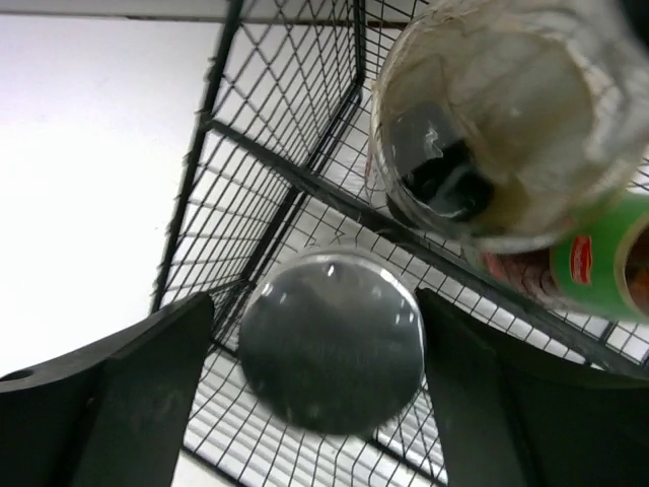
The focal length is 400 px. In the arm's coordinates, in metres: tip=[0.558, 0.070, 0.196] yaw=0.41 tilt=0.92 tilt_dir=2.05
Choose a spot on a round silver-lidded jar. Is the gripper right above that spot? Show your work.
Round silver-lidded jar: pixel (332, 355)
Spot straight below the gripper: (312, 298)
Error right in the image ≈ 0.010 m
Error up in the image ≈ -0.013 m
Image right, in the arm's axes = (cos(yaw), sin(yaw)) = (cos(0.41), sin(0.41)) = (0.917, 0.399)
Image up, in the arm's axes = (-sin(yaw), cos(yaw)) = (-0.399, 0.917)
Move = error right × image right + error up × image up = 0.010 × (0.917, 0.399) + (-0.013) × (-0.399, 0.917) = (0.014, -0.008) m
Target = tip + move = (0.558, 0.070) + (0.014, -0.008) = (0.572, 0.062) m
Distance to move = √(0.014² + (-0.008)²) = 0.016 m
Lined up (within 0.02 m)? 0.016 < 0.02, so yes
